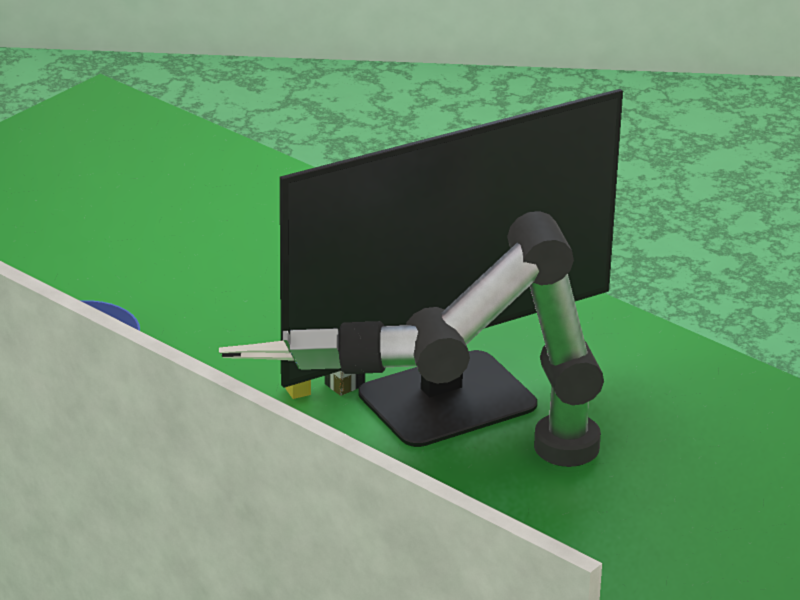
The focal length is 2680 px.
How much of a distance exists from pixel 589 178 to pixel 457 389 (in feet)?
1.18

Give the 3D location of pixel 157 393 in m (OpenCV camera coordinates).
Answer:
(-0.275, 0.106, 3.042)

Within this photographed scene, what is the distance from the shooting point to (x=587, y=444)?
370.0cm

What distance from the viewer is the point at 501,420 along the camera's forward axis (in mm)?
3796

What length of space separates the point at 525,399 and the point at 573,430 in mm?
151

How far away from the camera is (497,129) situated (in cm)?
363.9

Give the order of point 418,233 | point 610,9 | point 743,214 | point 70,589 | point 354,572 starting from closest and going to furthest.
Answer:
point 354,572
point 70,589
point 418,233
point 743,214
point 610,9

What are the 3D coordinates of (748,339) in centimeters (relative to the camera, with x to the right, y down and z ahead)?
(69.3, 7.9, 533.3)

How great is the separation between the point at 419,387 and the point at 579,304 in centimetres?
34.7

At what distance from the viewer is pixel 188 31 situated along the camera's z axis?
630.6 cm

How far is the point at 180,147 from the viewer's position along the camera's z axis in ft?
14.63

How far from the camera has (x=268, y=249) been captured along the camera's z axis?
4.19 m

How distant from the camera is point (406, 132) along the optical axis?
6031 mm

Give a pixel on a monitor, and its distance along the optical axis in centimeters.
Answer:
(441, 241), 368.6 centimeters

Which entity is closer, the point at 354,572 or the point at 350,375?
the point at 354,572

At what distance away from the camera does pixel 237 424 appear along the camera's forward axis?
2.97m

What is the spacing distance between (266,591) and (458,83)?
329.6cm

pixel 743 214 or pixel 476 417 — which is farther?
pixel 743 214
